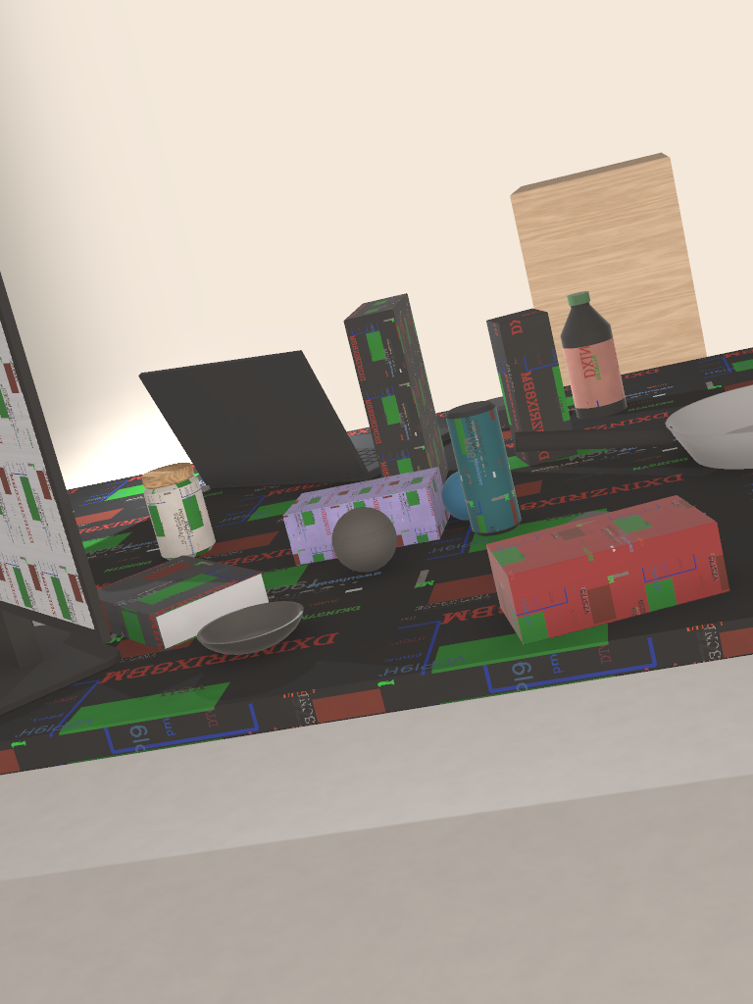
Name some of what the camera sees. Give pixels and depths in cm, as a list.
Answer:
- box (395, 387): 157.1 cm
- ball (364, 539): 135.3 cm

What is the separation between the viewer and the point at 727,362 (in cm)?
200.4

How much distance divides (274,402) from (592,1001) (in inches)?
43.12

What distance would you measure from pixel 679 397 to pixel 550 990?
39.70 inches

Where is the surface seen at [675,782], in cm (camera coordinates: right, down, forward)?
(61.0, 57.4, 276.9)

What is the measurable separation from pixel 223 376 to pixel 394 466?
0.347 metres

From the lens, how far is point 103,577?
164.1cm

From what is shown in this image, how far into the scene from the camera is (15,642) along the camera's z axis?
1314 mm

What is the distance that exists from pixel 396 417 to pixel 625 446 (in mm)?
267

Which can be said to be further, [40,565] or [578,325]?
[578,325]

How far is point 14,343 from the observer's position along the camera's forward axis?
1.029 meters

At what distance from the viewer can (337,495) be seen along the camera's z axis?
58.90 inches

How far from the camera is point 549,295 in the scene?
4.373 m

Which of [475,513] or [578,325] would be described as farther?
[578,325]

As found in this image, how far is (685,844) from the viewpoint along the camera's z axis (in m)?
2.530

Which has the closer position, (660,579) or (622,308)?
(660,579)

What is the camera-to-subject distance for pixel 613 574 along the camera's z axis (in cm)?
107.6

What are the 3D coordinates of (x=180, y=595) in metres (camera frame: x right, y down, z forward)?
(-0.193, 0.093, 1.340)
